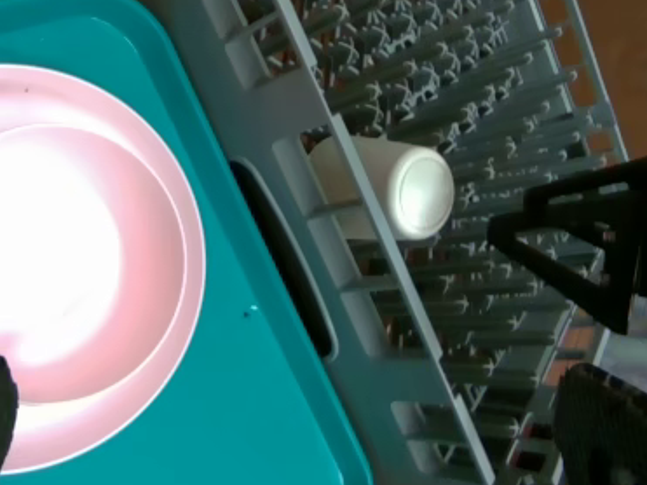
**Sideways and up-down adjustment to point the claw at the teal serving tray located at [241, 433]? I need it in m. Reply in plain English.**
The move is 0.028 metres to the left and 0.219 metres down.

**Distance, please: fingertips to the pink plate located at [47, 250]. I need it in m. Reply in plain English.**
It's 0.223 metres.

**How far forward is the teal serving tray, measured from the fingertips along where the gripper points? I need it in m. Reply in plain English.**
0.175 metres along the approach axis.

**The gripper needs to line up with the white cup; what side-to-side move does that take? I need it in m. Reply in plain English.**
About 0.072 metres to the right, I think.

**gripper pushed 0.5 metres where it points... still short of the white cup? Yes or no?**
No

